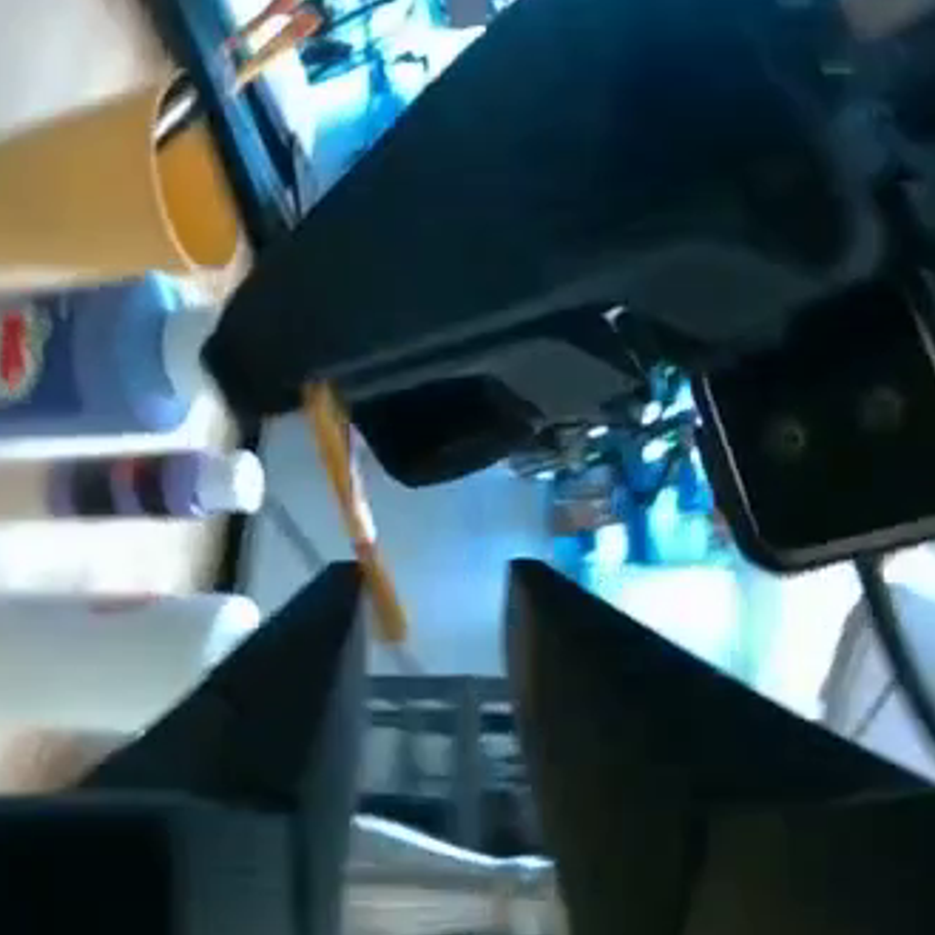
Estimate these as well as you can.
is the white bottle at (26, 657) down or up from the purple bottle at (61, 362) in the frame -> Down
Does the gripper move away from the white bottle at (26, 657) when it travels right? -> Yes
Direction to move the purple bottle at (61, 362) so it's aligned with the gripper (right/left, image frame)? -> Right
